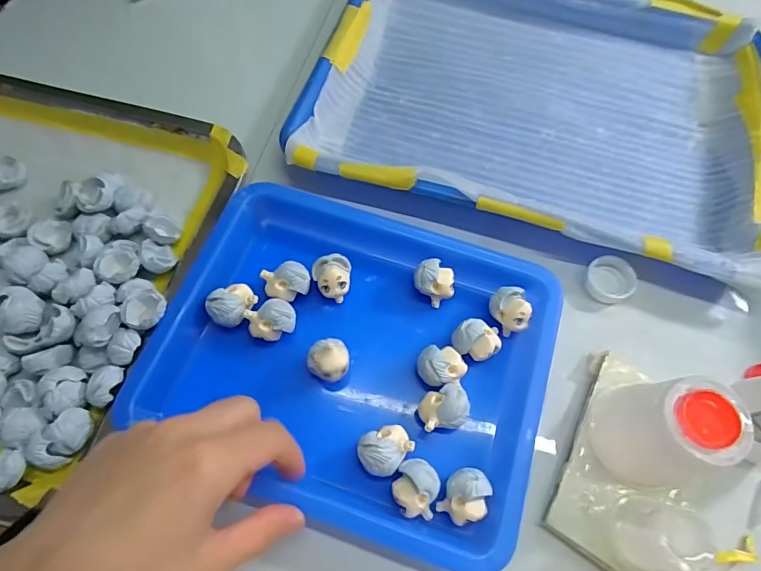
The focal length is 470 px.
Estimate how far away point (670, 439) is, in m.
0.22
